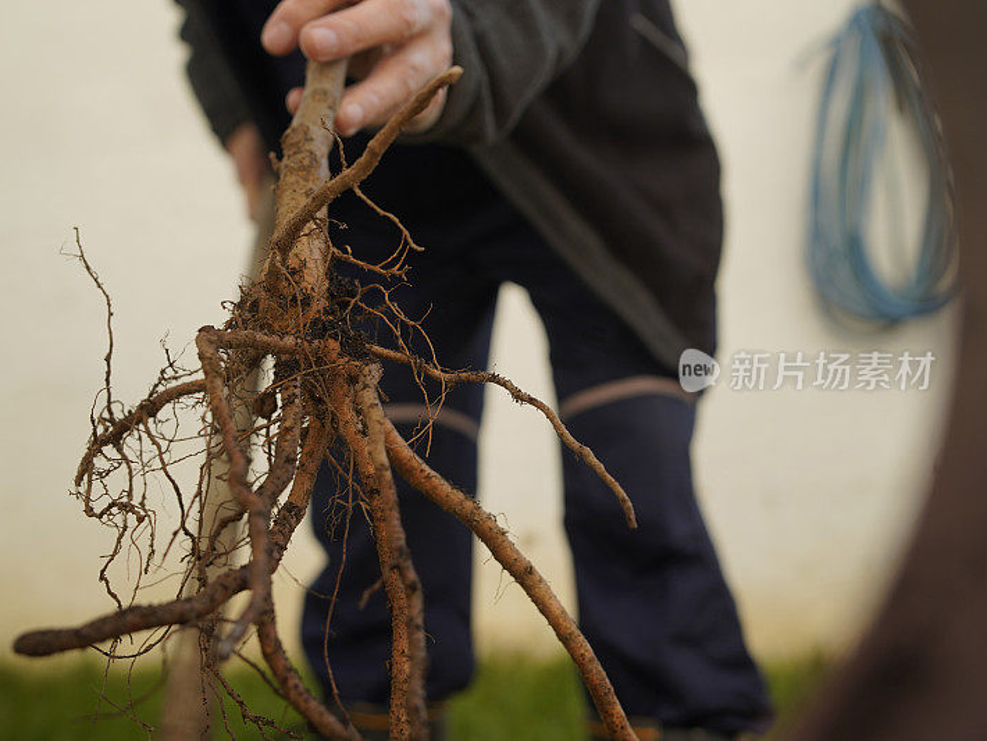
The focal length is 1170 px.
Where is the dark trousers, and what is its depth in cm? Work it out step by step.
Position in the image: (602, 406)
Edge pixels: (385, 173), (665, 723)
Size in pixels = sqrt((665 - 385)**2 + (723 - 173)**2) = 617 px
Real size ~ 85.0 cm
Depth = focal length * real size / size in pixels = 1170 * 85.0 / 617 = 161.2 cm
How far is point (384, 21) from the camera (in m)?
1.28
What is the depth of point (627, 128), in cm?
163.5
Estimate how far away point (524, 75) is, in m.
1.42
